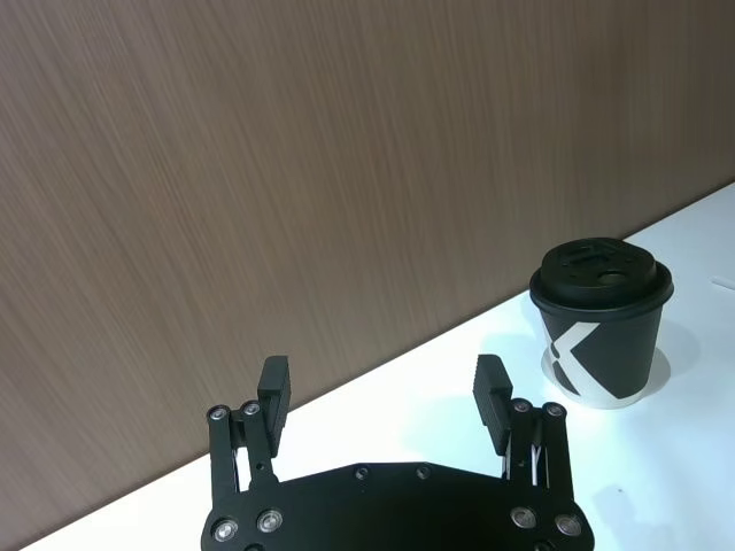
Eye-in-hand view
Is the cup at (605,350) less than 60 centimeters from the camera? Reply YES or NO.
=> YES
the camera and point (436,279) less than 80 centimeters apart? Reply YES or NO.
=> YES
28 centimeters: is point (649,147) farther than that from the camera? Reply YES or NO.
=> YES
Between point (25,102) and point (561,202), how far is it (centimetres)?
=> about 48.3 centimeters
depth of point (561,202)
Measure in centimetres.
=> about 50.0 centimeters
